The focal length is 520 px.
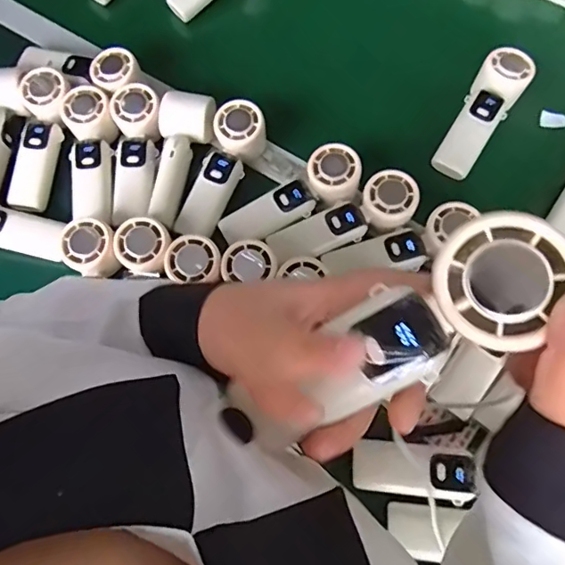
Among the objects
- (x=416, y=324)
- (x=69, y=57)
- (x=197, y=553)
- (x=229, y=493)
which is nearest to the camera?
(x=197, y=553)

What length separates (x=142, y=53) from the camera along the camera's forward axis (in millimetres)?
645

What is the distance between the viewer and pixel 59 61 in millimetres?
613

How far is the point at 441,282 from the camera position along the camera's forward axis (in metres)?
0.219

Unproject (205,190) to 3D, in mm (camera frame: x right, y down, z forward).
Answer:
(-86, -103, 565)

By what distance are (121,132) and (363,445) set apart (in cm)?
42.2

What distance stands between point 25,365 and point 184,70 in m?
0.561

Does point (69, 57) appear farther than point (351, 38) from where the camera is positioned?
No

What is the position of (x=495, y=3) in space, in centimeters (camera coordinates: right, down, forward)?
(31.8, -41.8, 75.7)

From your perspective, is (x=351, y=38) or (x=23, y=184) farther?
(x=351, y=38)

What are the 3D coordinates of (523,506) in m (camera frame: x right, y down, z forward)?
(0.099, 0.091, 0.224)

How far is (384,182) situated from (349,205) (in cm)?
4.3

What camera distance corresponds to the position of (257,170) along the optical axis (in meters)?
0.604

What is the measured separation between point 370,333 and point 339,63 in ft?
2.558

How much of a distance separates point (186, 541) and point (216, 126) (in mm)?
466

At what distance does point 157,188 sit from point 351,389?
379 mm

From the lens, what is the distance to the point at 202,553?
0.186 metres

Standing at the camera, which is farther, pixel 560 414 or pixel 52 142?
pixel 52 142

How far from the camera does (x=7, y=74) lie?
0.573m

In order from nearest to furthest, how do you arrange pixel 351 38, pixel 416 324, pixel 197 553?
pixel 197 553 → pixel 416 324 → pixel 351 38

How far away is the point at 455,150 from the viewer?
0.604 metres

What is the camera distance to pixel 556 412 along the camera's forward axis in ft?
0.680

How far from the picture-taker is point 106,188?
1.862 feet
